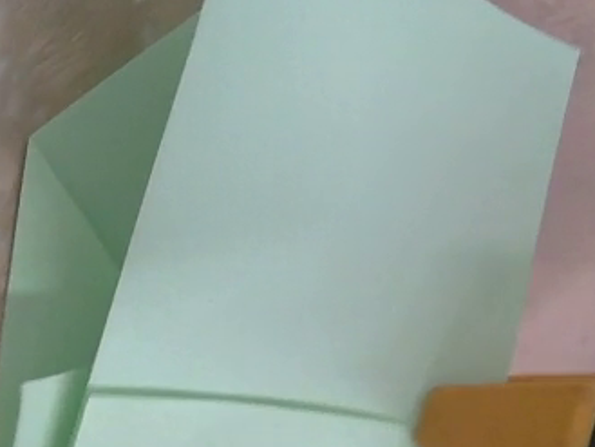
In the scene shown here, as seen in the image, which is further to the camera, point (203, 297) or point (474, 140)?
point (474, 140)

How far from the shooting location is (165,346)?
13.2 centimetres

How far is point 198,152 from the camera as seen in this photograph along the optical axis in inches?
5.09

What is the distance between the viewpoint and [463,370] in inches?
6.57

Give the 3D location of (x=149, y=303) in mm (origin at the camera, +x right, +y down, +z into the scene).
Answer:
(-27, 15, 129)

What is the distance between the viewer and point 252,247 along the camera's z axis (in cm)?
13.6

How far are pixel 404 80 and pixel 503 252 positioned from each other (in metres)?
0.05

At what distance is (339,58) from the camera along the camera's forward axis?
140mm

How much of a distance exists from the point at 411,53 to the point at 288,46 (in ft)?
0.10

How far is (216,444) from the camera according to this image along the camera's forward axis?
0.14 m

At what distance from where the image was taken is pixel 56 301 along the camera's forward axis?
0.15 metres

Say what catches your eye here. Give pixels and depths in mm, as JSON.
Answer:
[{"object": "folded paper", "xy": [321, 225], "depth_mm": 143}]

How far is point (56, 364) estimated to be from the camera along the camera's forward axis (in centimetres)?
14.7

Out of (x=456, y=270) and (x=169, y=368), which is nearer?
(x=169, y=368)

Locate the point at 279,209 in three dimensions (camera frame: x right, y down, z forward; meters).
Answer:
(-0.003, -0.003, 0.138)

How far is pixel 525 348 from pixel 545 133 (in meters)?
0.18

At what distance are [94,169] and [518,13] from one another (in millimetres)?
214
